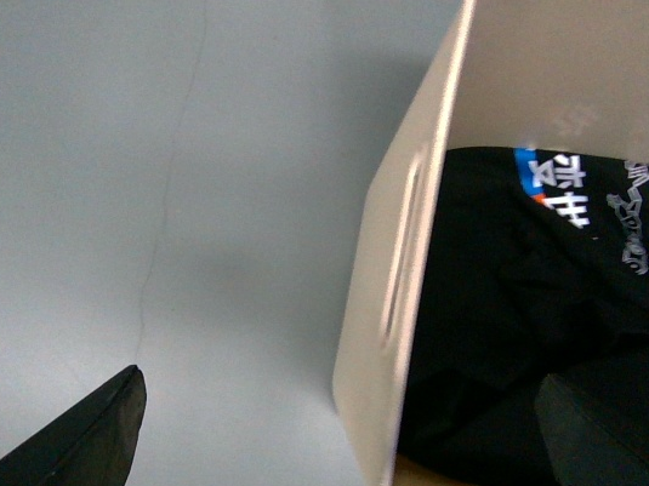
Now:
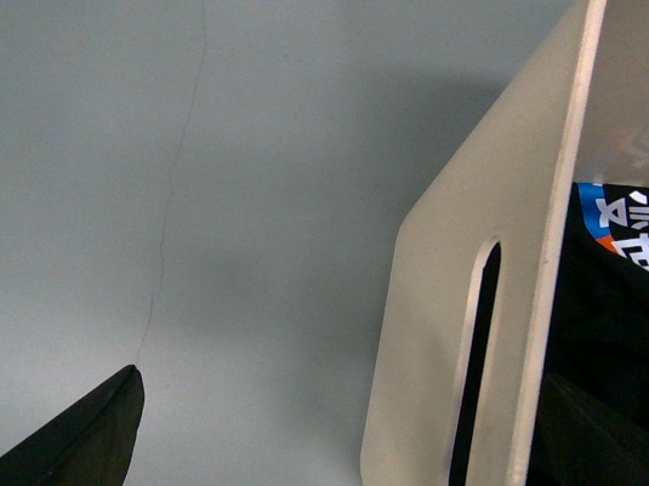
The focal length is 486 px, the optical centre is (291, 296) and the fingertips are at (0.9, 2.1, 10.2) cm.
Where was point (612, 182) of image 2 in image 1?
[542, 147]
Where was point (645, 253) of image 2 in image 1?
[570, 209]
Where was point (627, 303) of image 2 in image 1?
[554, 247]
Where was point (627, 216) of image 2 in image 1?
[554, 176]
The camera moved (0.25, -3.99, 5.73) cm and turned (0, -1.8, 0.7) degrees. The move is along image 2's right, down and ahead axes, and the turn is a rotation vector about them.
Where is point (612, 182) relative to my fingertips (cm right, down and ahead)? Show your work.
In image 1: (542, 147)
Lens distortion: small
With the camera's turn undone = (542, 147) rotated by (0, 1.8, -0.7) degrees = (560, 141)
Disparity in x = 560 - 612 = -52 px
Pixels from centre = 560 - 291 = 269 px
Depth = (focal length * move right - pixels from centre * move ahead) / disparity = (486 * 0.25 - 269 * 5.73) / (-52) = (121.5 - 1541.37) / (-52) = -1419.87 / (-52) = 27.3 cm
Right of the camera ~ 18.2 cm
Down from the camera ~ -6.5 cm
Offset = (right, down, depth) - fingertips = (18.2, -6.5, 27.3) - (0.9, 2.1, 10.2) = (17.3, -8.6, 17.1) cm
Would the fingertips close on that exact spot? no
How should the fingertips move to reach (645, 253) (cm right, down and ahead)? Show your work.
In image 1: (570, 209)
Lens distortion: small
With the camera's turn undone = (570, 209) rotated by (0, 1.8, -0.7) degrees = (590, 204)
Disparity in x = 590 - 645 = -55 px
Pixels from centre = 590 - 291 = 299 px
Depth = (focal length * move right - pixels from centre * move ahead) / disparity = (486 * 0.25 - 299 * 5.73) / (-55) = (121.5 - 1713.27) / (-55) = -1591.77 / (-55) = 28.9 cm
Right of the camera ~ 21.3 cm
Down from the camera ~ -2.6 cm
Offset = (right, down, depth) - fingertips = (21.3, -2.6, 28.9) - (0.9, 2.1, 10.2) = (20.4, -4.7, 18.7) cm
Would the fingertips close on that exact spot? no
